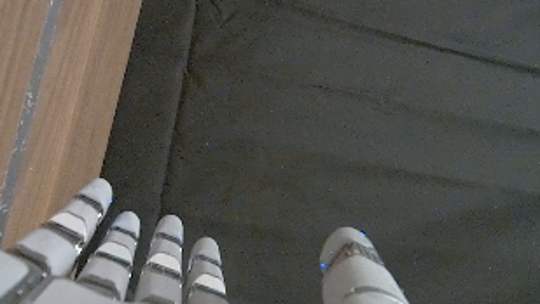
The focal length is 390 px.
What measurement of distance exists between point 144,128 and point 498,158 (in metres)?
0.51

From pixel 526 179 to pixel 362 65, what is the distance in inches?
11.34

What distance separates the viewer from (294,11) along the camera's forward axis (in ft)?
1.95

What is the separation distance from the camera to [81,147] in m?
0.37

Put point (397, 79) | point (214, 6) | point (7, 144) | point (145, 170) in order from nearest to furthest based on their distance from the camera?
point (7, 144)
point (145, 170)
point (214, 6)
point (397, 79)

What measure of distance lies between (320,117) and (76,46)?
0.36 m

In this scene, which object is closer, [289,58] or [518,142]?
[289,58]

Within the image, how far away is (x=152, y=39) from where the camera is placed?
53.3cm

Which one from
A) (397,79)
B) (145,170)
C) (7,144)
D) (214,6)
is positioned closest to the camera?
(7,144)

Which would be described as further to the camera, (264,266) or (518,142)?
(518,142)

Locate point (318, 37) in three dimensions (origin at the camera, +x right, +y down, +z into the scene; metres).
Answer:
(0.060, -0.144, 0.599)

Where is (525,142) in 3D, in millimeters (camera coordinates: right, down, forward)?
(360, -5, 664)

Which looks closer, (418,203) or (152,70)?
(152,70)

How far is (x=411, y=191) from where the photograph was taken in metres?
0.60

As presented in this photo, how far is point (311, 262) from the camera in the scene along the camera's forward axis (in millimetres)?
548

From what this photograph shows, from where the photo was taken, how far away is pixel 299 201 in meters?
0.56

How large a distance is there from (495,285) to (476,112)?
23.3 centimetres

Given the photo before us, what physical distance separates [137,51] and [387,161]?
1.237ft

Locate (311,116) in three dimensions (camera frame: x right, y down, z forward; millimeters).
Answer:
(52, -43, 579)

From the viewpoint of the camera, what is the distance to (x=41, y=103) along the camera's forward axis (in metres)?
0.25

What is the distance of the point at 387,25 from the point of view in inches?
24.84

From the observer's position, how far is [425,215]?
0.60m

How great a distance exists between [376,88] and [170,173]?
314 millimetres
